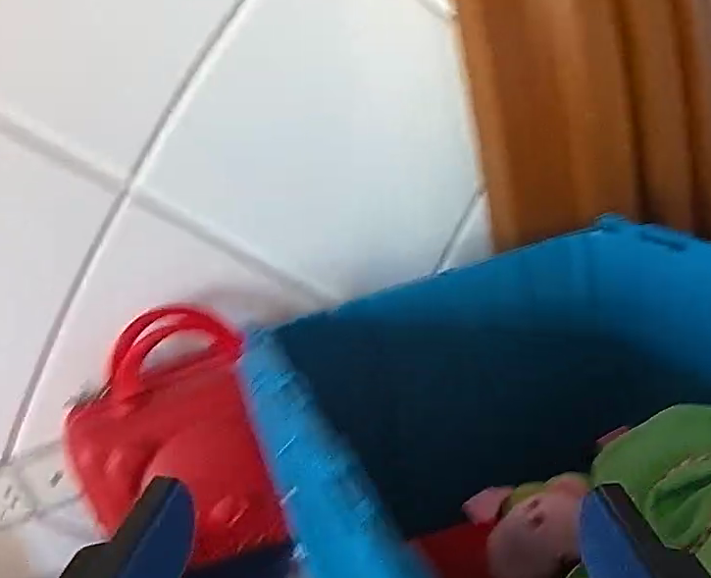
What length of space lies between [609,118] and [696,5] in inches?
12.01

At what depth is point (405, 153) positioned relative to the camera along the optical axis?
786mm

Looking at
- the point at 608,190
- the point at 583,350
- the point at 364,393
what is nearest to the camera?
the point at 364,393

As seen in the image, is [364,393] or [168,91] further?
[168,91]

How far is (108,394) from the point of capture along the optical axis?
0.592 meters

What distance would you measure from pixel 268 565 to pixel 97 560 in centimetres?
59.4

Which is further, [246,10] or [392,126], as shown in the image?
[392,126]

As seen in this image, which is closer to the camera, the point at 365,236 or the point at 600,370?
the point at 600,370

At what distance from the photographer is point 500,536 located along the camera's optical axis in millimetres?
400

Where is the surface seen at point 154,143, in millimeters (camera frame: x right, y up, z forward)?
(-230, 167, 649)

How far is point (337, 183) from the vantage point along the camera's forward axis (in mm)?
755

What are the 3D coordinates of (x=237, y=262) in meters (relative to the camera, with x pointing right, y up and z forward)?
(-0.142, 0.033, 0.719)

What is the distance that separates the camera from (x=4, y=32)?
1.791 ft

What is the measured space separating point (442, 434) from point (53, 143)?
525 mm

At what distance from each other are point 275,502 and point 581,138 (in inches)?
23.34

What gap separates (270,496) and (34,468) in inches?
12.07

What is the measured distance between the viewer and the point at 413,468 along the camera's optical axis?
0.584 m

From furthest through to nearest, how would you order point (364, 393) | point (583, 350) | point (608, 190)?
point (608, 190), point (583, 350), point (364, 393)

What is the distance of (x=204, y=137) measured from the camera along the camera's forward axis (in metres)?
0.673

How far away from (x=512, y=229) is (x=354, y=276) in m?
0.215

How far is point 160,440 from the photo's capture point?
56.1 cm

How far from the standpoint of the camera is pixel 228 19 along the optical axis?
2.146ft

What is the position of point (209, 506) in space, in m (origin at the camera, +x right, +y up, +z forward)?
(-0.152, -0.221, 0.578)
